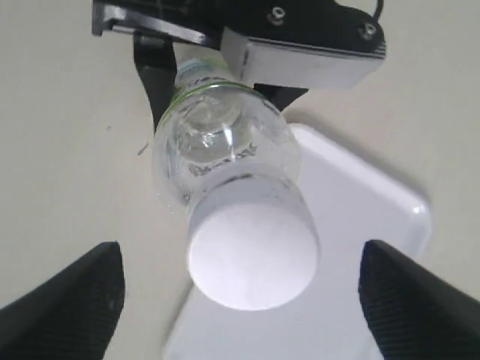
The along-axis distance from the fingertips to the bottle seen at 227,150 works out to 1.7 inches.
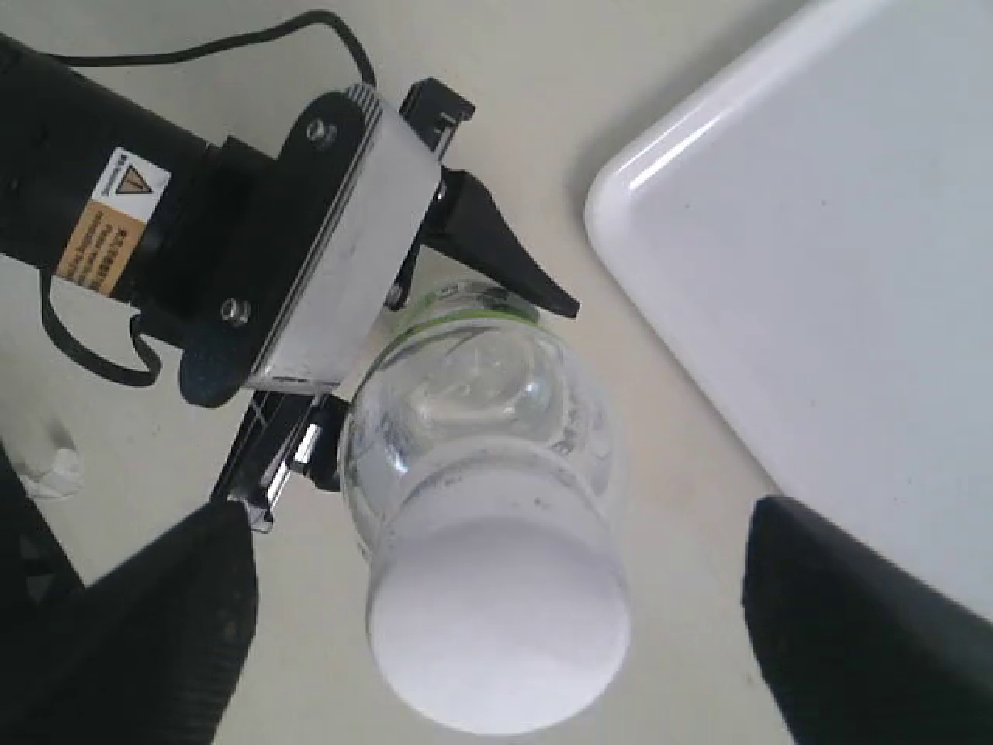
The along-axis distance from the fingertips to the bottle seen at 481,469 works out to 0.4 inches.
